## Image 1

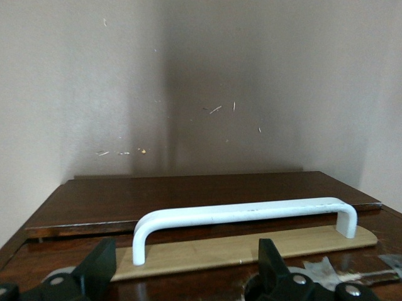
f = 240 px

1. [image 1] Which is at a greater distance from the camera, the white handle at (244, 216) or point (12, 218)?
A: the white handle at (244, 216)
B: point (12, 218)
B
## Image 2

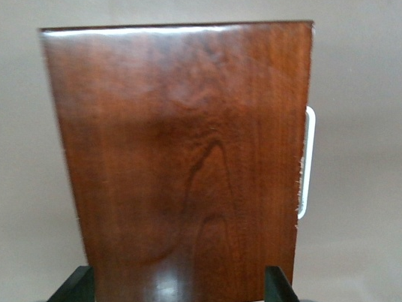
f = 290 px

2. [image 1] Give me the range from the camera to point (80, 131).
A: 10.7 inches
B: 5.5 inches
A
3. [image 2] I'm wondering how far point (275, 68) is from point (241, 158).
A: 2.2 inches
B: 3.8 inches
B
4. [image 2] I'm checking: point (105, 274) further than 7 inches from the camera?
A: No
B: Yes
B
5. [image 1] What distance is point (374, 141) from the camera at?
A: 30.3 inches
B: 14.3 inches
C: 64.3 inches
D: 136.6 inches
B
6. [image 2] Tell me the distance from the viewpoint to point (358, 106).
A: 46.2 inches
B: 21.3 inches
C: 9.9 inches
B
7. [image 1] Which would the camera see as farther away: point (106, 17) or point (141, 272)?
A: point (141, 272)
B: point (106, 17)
B
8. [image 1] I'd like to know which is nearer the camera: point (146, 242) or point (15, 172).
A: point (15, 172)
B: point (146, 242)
B
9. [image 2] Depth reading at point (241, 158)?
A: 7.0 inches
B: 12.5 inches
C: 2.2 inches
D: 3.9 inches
B
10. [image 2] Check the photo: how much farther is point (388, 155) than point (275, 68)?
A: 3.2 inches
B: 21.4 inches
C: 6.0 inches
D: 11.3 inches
D
